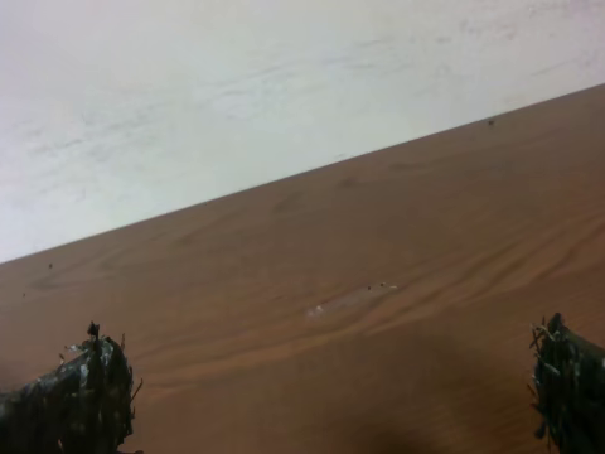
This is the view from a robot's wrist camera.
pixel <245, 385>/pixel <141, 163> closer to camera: Pixel <245, 385>.
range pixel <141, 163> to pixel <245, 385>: 0.389 metres.
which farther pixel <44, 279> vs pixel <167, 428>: Pixel <44, 279>.
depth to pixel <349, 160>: 0.600 metres.
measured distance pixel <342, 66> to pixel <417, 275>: 0.328 metres.
